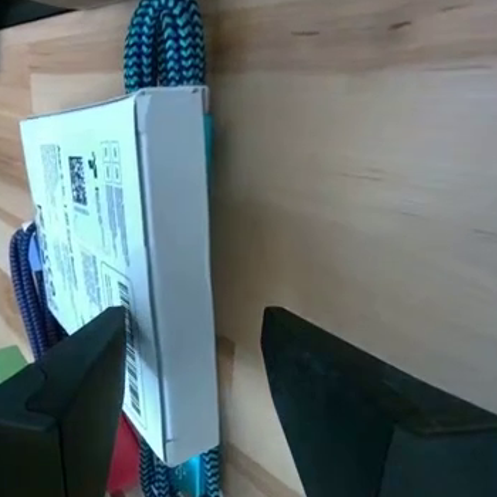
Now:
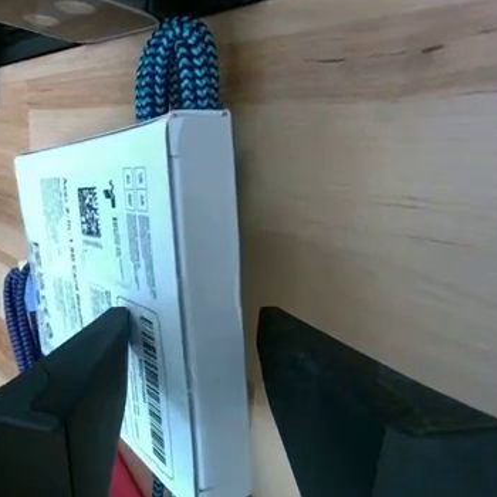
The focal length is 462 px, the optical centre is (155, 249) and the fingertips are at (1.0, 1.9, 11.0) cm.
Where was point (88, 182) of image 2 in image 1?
[76, 151]
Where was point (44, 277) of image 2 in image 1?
[47, 239]
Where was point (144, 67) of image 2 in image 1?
[131, 37]
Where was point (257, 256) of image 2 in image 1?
[237, 224]
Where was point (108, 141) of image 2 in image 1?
[90, 113]
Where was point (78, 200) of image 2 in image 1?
[69, 168]
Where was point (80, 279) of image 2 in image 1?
[73, 242]
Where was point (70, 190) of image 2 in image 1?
[63, 158]
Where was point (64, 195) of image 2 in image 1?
[58, 162]
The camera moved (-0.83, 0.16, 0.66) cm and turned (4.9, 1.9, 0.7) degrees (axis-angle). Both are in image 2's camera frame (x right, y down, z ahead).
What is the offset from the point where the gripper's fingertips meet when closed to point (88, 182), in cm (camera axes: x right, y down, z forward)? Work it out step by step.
Match in image 1: (76, 151)
Lens distortion: small
Without the rotation = (76, 151) rotated by (-4.9, -1.9, -0.7) degrees = (60, 192)
Parallax in x = 60 - 88 = -28 px
Pixels from centre = 60 - 155 = -95 px
Depth = (focal length * move right - pixels from centre * move ahead) / parallax = (462 * (-0.83) - (-95) * 0.66) / (-28) = (-383.46 - (-62.7)) / (-28) = -320.76 / (-28) = 11.5 cm
Right of the camera = (x - centre x) * depth / focal length = (88 - 155) * 11.5 / 462 = -1.7 cm
Down from the camera = (y - centre y) * depth / focal length = (182 - 249) * 11.5 / 462 = -1.7 cm
Offset = (right, down, depth) - fingertips = (-1.7, -1.7, 11.5) - (1.0, 1.9, 11.0) = (-2.7, -3.6, 0.5) cm
Between the fingers? no
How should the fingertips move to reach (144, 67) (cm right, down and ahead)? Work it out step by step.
Match in image 1: (131, 37)
Lens distortion: small
Without the rotation = (131, 37) rotated by (-4.9, -1.9, -0.7) degrees = (114, 83)
Parallax in x = 114 - 144 = -30 px
Pixels from centre = 114 - 155 = -41 px
Depth = (focal length * move right - pixels from centre * move ahead) / parallax = (462 * (-0.83) - (-41) * 0.66) / (-30) = (-383.46 - (-27.06)) / (-30) = -356.4 / (-30) = 11.9 cm
Right of the camera = (x - centre x) * depth / focal length = (144 - 155) * 11.9 / 462 = -0.3 cm
Down from the camera = (y - centre y) * depth / focal length = (67 - 249) * 11.9 / 462 = -4.7 cm
Offset = (right, down, depth) - fingertips = (-0.3, -4.7, 11.9) - (1.0, 1.9, 11.0) = (-1.3, -6.6, 0.9) cm
Between the fingers? no
